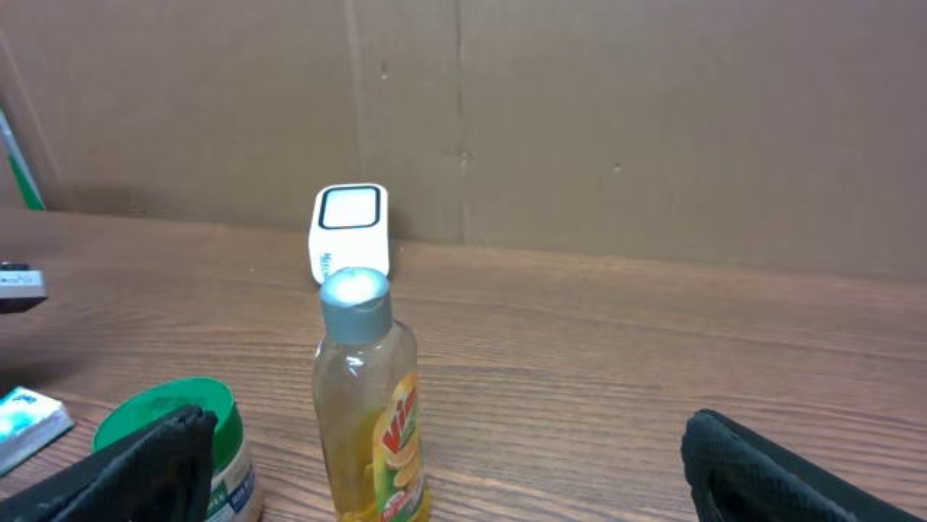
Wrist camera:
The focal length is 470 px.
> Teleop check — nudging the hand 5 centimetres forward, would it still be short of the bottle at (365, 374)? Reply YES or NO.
YES
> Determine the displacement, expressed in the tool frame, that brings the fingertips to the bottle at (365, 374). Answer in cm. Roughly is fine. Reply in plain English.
The fingertips will meet the bottle at (365, 374) after a gripper-frame move of 4 centimetres left, 6 centimetres down and 10 centimetres forward.
